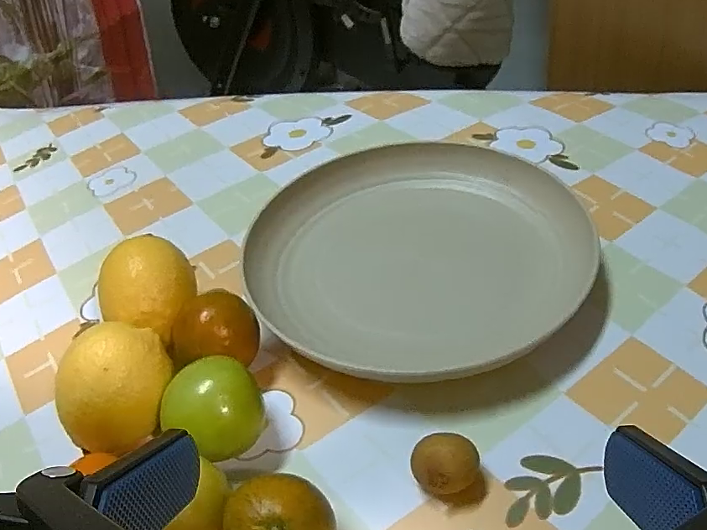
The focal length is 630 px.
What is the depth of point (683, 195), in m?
0.400
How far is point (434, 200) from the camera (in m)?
0.394
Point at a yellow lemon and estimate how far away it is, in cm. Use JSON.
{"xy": [148, 280], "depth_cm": 29.5}
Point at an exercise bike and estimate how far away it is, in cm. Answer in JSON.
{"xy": [273, 7], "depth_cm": 122.6}
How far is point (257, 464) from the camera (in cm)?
27.0
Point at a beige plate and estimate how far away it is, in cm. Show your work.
Position in the image: (404, 262)
Edges: (243, 276), (599, 247)
Apparent size = sqrt((599 - 243)^2 + (276 - 247)^2) = 357 px
Physical size: about 19.2 cm
Depth = focal length * physical size / apparent size = 630 * 19.2 / 357 = 33.9 cm
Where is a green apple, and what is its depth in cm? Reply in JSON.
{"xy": [213, 397], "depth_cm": 24.9}
